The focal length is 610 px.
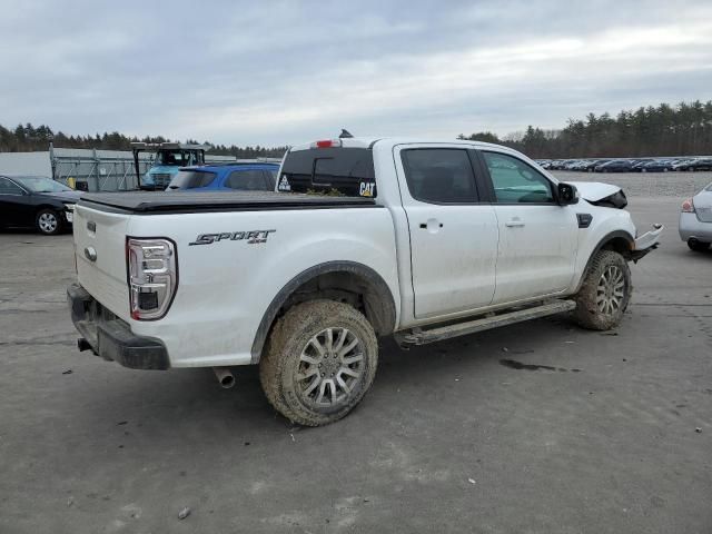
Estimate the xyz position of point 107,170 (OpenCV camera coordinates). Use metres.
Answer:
(-13.20, -5.11, 32.44)

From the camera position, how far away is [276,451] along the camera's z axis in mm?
3732

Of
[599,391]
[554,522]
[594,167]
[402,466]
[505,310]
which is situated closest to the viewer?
[554,522]

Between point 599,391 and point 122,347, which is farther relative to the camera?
point 599,391

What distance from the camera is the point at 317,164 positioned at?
5.22 metres

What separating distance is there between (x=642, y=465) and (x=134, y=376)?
3810 mm

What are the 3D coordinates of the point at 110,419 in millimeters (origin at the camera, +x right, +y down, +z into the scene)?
(-1694, 1056, 4219)

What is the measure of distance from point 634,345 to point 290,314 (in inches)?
139

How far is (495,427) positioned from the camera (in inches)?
157

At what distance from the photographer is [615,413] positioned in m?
4.17

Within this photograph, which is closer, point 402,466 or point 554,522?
point 554,522

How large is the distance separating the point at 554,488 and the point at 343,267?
1.79m

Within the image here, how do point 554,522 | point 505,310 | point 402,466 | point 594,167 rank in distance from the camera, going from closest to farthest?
point 554,522 < point 402,466 < point 505,310 < point 594,167

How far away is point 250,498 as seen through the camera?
3201mm

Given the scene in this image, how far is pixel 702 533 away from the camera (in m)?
2.85

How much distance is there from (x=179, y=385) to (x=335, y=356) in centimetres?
154

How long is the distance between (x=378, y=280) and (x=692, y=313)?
4473 mm

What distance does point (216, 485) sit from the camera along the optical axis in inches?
132

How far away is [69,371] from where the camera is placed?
5.16 m

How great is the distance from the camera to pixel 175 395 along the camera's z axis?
4.65 meters

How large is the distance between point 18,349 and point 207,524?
12.1ft

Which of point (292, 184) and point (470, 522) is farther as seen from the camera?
point (292, 184)

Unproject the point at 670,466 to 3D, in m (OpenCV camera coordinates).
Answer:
(1.77, 1.12, 3.43)
